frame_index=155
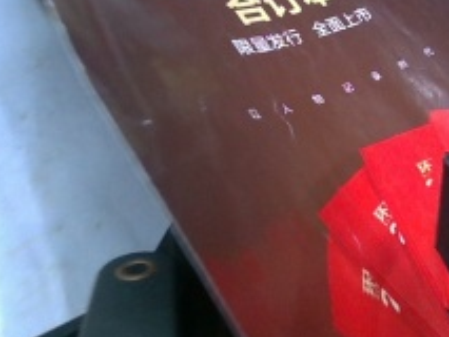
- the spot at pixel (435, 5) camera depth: 16.3 cm
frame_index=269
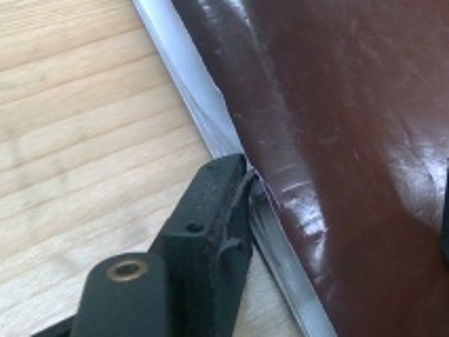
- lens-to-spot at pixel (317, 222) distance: 9.4 cm
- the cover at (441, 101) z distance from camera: 10.9 cm
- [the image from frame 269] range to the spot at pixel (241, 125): 10.7 cm
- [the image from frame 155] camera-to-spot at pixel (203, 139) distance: 10.8 cm
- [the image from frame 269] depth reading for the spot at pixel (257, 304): 10.0 cm
